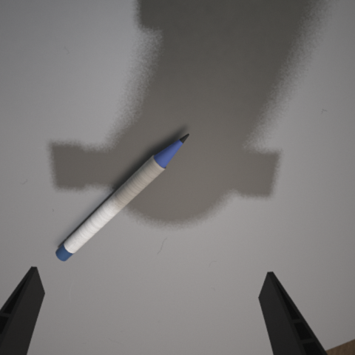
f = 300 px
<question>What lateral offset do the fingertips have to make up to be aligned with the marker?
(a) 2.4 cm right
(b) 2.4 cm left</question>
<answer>(b) 2.4 cm left</answer>
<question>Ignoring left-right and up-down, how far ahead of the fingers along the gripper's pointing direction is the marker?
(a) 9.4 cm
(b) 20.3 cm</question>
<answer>(a) 9.4 cm</answer>
